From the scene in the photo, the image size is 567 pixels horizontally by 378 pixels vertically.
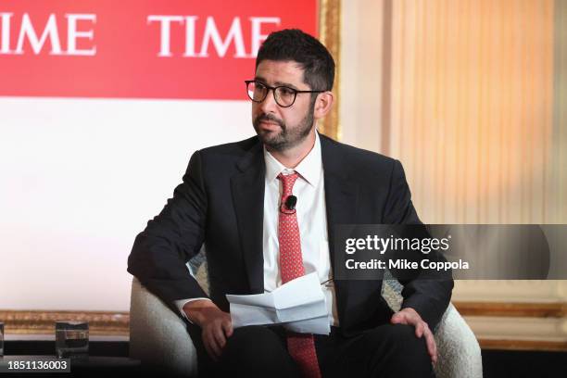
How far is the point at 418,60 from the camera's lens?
8.90 m

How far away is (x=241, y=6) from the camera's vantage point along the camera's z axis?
8828 millimetres

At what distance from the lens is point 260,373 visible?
4.04 meters

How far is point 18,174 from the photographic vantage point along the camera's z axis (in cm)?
884

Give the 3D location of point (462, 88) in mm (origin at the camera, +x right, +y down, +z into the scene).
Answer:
(881, -494, 8859)

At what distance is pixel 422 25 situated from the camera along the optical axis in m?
8.92

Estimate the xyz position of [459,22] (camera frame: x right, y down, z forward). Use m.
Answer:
(0.87, -0.82, 8.94)

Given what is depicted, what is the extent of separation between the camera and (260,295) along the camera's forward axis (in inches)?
166

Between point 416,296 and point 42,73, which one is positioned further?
point 42,73

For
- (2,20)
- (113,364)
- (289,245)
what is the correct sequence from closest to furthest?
1. (113,364)
2. (289,245)
3. (2,20)

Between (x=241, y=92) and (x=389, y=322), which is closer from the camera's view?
(x=389, y=322)

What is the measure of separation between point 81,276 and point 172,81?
1.06 metres

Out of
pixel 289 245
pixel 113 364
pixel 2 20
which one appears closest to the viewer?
pixel 113 364

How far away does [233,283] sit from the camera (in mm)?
4840

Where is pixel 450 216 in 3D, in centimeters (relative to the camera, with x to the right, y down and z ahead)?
(83, 14, 892)

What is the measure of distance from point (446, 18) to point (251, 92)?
110 cm

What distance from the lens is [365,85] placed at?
350 inches

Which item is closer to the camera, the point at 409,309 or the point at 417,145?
the point at 409,309

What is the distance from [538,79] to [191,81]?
171 centimetres

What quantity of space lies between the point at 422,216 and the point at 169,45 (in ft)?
4.93

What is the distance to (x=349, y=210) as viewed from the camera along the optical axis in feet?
16.1

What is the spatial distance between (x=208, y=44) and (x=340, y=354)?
4485 millimetres

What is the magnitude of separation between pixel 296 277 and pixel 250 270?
0.12m
